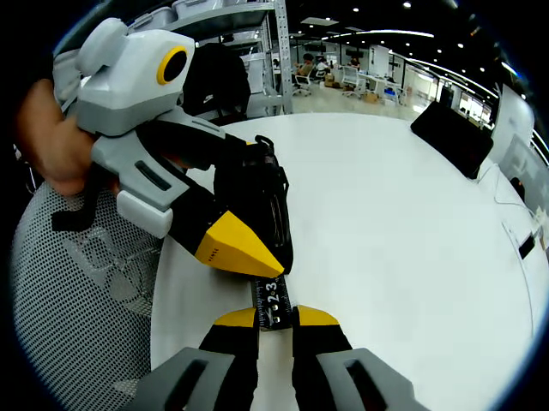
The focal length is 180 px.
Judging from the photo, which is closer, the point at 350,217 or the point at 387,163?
the point at 350,217

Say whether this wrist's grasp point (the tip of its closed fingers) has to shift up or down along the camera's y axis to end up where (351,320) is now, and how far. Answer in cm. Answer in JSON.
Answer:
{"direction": "down", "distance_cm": 2.0}

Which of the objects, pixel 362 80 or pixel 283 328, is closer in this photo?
pixel 283 328

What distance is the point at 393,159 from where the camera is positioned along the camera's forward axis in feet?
0.84

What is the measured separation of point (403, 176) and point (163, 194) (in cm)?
29.7

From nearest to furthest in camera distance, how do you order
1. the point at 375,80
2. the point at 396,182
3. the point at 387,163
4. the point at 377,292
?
the point at 377,292 < the point at 396,182 < the point at 387,163 < the point at 375,80

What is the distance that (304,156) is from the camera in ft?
0.87

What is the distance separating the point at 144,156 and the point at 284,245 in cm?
11.2

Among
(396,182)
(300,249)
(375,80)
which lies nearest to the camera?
(300,249)

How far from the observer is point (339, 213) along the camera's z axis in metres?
0.19

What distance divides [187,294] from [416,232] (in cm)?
24.7

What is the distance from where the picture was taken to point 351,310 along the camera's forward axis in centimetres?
12.3

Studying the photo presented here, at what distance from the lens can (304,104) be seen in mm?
2497

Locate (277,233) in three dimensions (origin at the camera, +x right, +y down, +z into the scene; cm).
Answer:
(0.1, 1.1, 12.1)

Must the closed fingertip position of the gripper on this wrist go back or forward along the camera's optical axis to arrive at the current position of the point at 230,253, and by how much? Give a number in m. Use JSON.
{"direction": "back", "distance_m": 0.027}

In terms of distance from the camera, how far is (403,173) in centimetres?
23.0

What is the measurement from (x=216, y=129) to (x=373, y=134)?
326 mm

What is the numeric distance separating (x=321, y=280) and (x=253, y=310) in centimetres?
7.0

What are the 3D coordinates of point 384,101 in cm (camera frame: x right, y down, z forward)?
(223.6, -238.3, 269.3)

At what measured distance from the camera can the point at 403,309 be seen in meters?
0.11

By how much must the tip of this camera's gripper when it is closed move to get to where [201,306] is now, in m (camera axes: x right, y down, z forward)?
(-0.069, 0.015, 0.008)

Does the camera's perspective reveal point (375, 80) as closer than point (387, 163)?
No

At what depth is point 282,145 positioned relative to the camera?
29.2 centimetres

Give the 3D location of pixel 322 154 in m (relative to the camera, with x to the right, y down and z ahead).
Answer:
(0.073, -0.097, 0.266)

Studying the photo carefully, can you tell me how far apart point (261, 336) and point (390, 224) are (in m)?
0.17

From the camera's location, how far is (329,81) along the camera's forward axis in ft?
11.01

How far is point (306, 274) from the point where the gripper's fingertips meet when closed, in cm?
3.3
